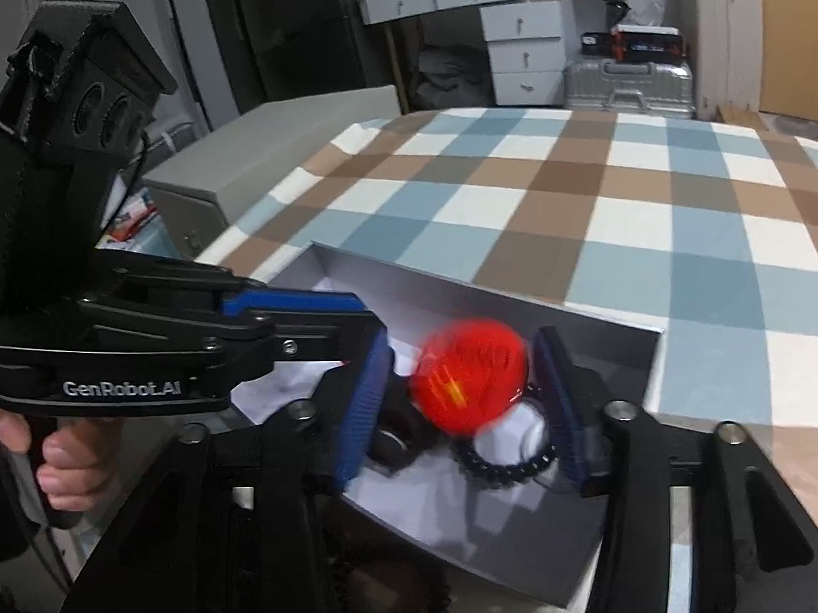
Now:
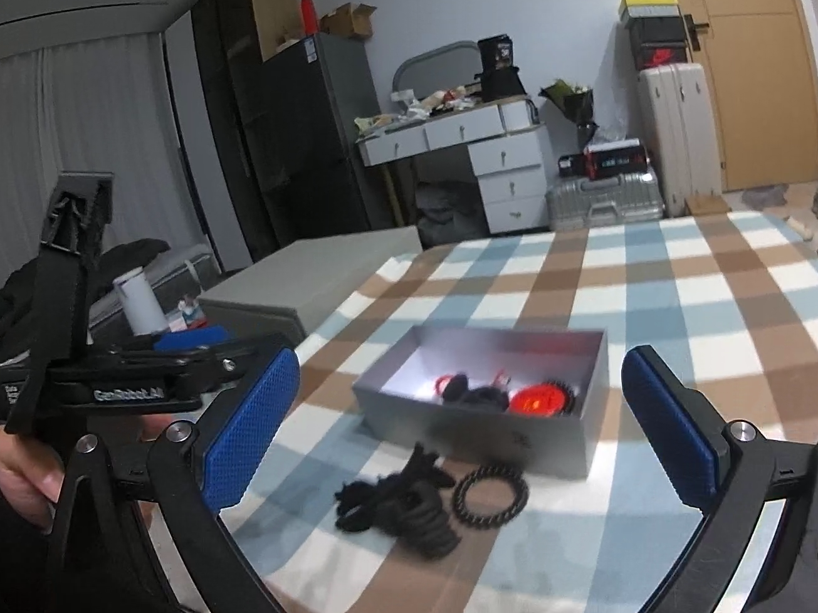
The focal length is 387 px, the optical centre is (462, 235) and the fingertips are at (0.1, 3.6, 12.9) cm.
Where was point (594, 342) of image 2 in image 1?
[643, 348]
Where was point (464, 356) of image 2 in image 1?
[396, 304]
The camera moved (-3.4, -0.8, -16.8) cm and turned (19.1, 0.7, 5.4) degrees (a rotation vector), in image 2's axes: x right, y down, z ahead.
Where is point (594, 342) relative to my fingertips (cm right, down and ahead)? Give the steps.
Match in image 1: (643, 348)
Lens distortion: noticeable, but triangulation still works here
With the camera's turn undone = (643, 348) rotated by (-19.1, -0.7, -5.4) degrees = (685, 486)
Shift in y = 486 - 342 = 144 px
Pixels from centre = 486 - 235 = 251 px
Depth = (focal length * move down - pixels from centre * move ahead) / shift = (387 * (-0.8) - 251 * (-16.8)) / 144 = (-309.6 - (-4216.8)) / 144 = 3907.2 / 144 = 27.1 cm
Right of the camera ~ 9.9 cm
Down from the camera ~ 8.1 cm
From the fingertips = (right, down, depth) - fingertips = (9.9, 8.1, 27.1) - (0.1, 3.6, 12.9) = (9.8, 4.5, 14.2) cm
If I closed now, would that point be between the fingertips? no
